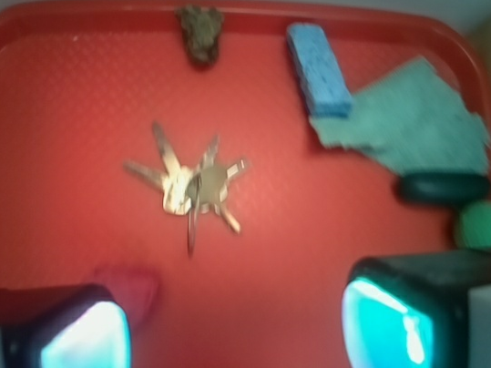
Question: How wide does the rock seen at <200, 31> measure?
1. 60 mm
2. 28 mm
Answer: 2. 28 mm

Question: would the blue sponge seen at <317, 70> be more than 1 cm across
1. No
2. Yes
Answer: 2. Yes

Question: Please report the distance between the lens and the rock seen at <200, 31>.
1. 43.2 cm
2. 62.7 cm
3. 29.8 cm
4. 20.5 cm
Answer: 4. 20.5 cm

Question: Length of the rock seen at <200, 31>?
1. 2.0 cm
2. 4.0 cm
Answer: 2. 4.0 cm

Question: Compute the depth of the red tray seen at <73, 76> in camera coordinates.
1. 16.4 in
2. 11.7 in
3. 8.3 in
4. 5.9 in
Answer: 3. 8.3 in

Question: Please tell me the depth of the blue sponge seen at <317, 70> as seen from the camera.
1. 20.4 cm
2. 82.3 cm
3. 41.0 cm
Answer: 1. 20.4 cm

